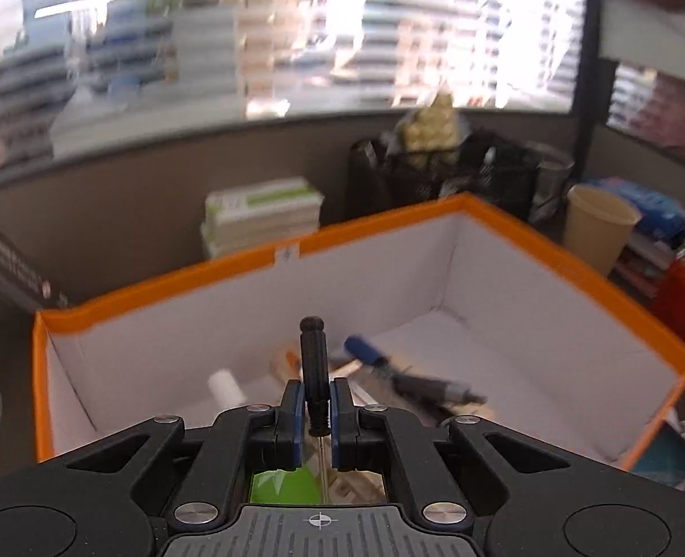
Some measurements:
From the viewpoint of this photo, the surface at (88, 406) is 20.7 centimeters away.
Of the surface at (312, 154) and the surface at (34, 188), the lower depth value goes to the surface at (34, 188).
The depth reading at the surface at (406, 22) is 35.6 centimeters.
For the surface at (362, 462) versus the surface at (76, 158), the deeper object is the surface at (76, 158).
